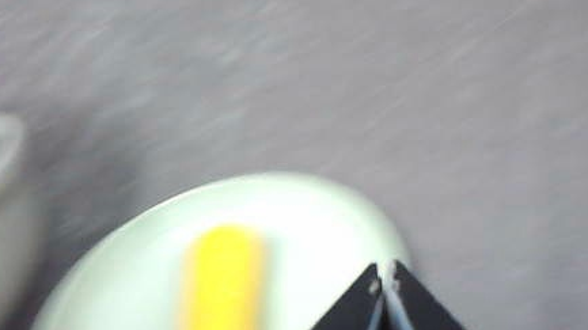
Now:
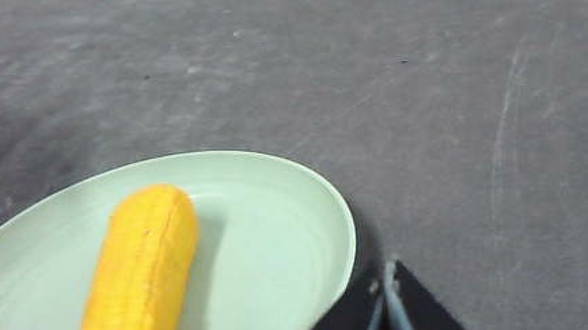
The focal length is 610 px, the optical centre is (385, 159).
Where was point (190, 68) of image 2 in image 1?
[227, 54]
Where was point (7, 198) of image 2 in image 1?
[81, 206]
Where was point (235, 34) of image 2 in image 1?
[265, 10]
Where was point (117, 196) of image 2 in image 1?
[187, 216]
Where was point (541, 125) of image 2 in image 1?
[567, 141]
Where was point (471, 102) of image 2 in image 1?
[502, 109]
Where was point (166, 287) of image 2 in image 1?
[251, 326]
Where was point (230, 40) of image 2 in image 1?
[261, 17]
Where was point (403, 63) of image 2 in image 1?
[434, 56]
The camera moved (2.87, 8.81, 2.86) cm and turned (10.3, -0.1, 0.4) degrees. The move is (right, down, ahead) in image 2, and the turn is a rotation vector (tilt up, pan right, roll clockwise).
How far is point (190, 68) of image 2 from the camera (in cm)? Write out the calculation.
Same point in image 1: (227, 54)
Lens distortion: small
Corrected for the turn = (227, 54) rotated by (-10.3, 0.1, -0.4) degrees = (230, 166)
Shift in y = 166 - 68 = 98 px
Pixels from centre = 166 - 159 = 7 px
Depth = (focal length * move down - pixels from centre * move ahead) / shift = (610 * 8.81 - 7 * 2.86) / 98 = (5374.1 - 20.02) / 98 = 5354.08 / 98 = 54.6 cm
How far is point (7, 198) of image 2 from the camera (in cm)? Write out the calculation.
Same point in image 1: (81, 206)
Lens distortion: small
Corrected for the turn = (81, 206) rotated by (-10.3, 0.1, -0.4) degrees = (74, 321)
Shift in y = 321 - 198 = 123 px
Pixels from centre = 321 - 159 = 162 px
Depth = (focal length * move down - pixels from centre * move ahead) / shift = (610 * 8.81 - 162 * 2.86) / 123 = (5374.1 - 463.32) / 123 = 4910.78 / 123 = 39.9 cm
